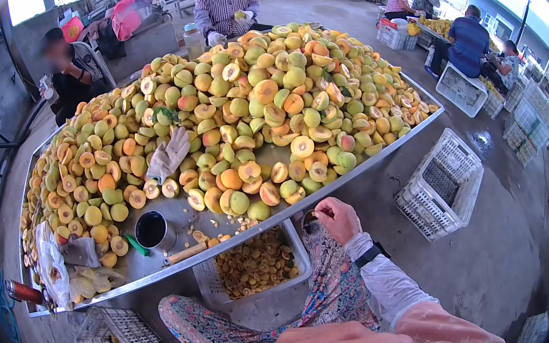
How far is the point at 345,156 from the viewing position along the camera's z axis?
554 mm

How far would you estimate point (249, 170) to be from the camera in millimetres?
562

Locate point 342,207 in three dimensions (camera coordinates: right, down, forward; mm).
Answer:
(140, 76, 417)

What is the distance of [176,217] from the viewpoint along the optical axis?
0.551m

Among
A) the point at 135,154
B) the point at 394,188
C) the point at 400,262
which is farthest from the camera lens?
the point at 394,188

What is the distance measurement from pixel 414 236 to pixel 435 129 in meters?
0.862

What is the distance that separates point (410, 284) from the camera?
29.5 centimetres

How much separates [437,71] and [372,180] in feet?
5.561

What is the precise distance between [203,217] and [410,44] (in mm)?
2790

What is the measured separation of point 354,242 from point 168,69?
0.764 meters

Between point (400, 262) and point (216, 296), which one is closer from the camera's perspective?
point (216, 296)

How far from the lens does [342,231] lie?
16.03 inches

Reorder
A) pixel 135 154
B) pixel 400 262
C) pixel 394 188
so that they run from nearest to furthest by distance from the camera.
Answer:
pixel 135 154, pixel 400 262, pixel 394 188

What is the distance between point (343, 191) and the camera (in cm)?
99.0

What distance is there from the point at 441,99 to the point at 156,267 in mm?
2226

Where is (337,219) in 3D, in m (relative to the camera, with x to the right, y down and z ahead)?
(0.133, 0.102, 0.419)

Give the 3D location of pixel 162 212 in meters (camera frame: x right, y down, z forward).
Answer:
(-0.330, 0.122, 0.552)

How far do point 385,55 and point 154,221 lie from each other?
255.4 cm

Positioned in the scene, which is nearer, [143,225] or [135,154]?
[143,225]

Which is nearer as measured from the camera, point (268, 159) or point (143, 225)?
point (143, 225)

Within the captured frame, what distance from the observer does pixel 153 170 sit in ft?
1.829

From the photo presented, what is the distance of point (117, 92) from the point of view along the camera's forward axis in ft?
2.226

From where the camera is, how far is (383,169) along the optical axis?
3.374 ft
